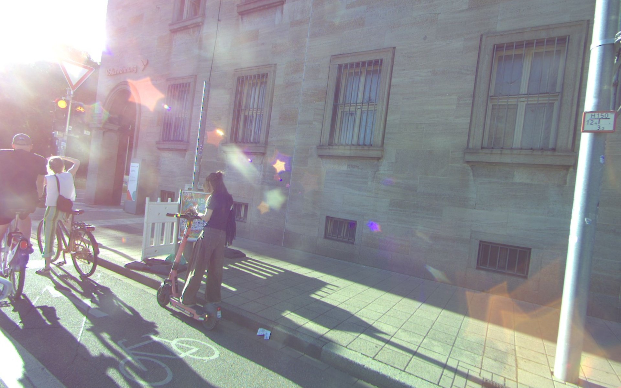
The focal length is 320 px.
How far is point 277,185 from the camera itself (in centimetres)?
858

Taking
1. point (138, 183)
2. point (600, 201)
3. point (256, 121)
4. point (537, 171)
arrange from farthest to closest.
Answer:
point (138, 183)
point (256, 121)
point (537, 171)
point (600, 201)

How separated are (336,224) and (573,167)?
184 inches

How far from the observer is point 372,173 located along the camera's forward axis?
722cm

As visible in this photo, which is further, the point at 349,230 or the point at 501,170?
the point at 349,230

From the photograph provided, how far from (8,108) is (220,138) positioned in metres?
36.2

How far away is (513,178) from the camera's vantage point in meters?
5.85

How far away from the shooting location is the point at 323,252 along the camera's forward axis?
25.4 feet

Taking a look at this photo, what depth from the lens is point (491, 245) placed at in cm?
601

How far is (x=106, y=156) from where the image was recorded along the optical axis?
1381 centimetres

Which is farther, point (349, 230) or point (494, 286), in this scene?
point (349, 230)

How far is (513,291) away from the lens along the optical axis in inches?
225

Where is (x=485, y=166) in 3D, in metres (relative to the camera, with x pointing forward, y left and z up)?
(6.07, -3.30, 0.66)

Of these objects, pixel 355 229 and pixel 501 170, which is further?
pixel 355 229

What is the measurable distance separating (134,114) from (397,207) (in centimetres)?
1339

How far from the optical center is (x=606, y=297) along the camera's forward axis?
4.95 metres

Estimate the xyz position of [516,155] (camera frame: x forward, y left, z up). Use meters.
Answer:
(5.72, -3.67, 0.81)

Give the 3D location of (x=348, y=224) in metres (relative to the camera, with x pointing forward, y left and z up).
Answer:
(7.74, -0.90, -0.51)

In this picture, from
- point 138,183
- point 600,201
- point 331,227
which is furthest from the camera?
point 138,183

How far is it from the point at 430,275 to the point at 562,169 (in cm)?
289

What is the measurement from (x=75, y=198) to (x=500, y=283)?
7265 millimetres

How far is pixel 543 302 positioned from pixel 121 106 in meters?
15.9

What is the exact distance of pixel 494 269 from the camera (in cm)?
603
